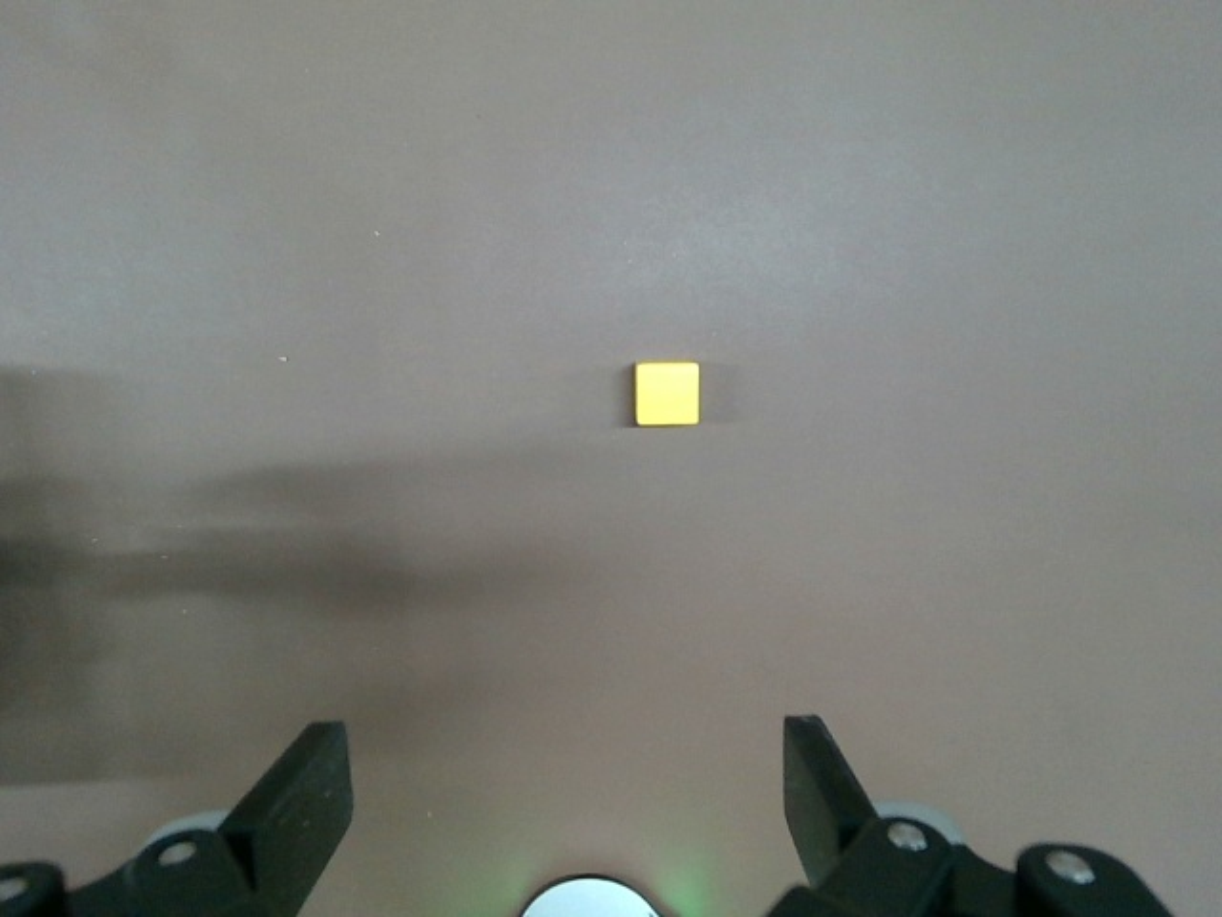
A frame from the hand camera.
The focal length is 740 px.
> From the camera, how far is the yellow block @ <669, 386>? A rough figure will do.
Close to 63 centimetres.
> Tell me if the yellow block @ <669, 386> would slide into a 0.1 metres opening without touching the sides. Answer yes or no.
yes
